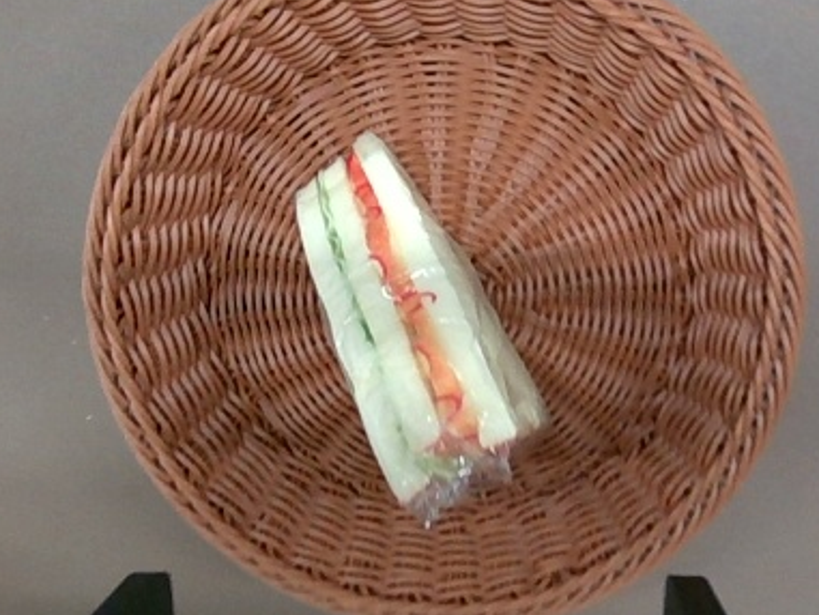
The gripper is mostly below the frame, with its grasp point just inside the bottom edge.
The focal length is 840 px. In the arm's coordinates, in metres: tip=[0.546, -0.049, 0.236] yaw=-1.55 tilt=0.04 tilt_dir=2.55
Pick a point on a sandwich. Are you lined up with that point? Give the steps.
Sandwich: at (413, 334)
Where the gripper would land: (456, 410)
Offset right in the image: about -0.016 m
Offset up in the image: about 0.021 m
Image right, in the arm's axes = (cos(yaw), sin(yaw)) = (cos(-1.55), sin(-1.55)) = (0.021, -1.000)
Image up, in the arm's axes = (-sin(yaw), cos(yaw)) = (1.000, 0.021)
Move = offset right * image right + offset up * image up = -0.016 * (0.021, -1.000) + 0.021 * (1.000, 0.021) = (0.021, 0.016) m
Goal = tip + move = (0.546, -0.049) + (0.021, 0.016) = (0.567, -0.033) m
Distance to move = sqrt(0.021^2 + 0.016^2) = 0.026 m
Lined up (within 0.02 m)? 0.026 >= 0.02, so no
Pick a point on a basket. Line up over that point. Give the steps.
Basket: at (697, 205)
Where the gripper would land: (456, 410)
Offset right in the image: about 0.099 m
Offset up in the image: about 0.060 m
Image right, in the arm's axes = (cos(yaw), sin(yaw)) = (cos(-1.55), sin(-1.55)) = (0.021, -1.000)
Image up, in the arm's axes = (-sin(yaw), cos(yaw)) = (1.000, 0.021)
Move = offset right * image right + offset up * image up = 0.099 * (0.021, -1.000) + 0.060 * (1.000, 0.021) = (0.062, -0.098) m
Goal = tip + move = (0.546, -0.049) + (0.062, -0.098) = (0.608, -0.147) m
Distance to move = sqrt(0.062^2 + (-0.098)^2) = 0.116 m
Lined up already (within 0.02 m)? 0.116 >= 0.02, so no
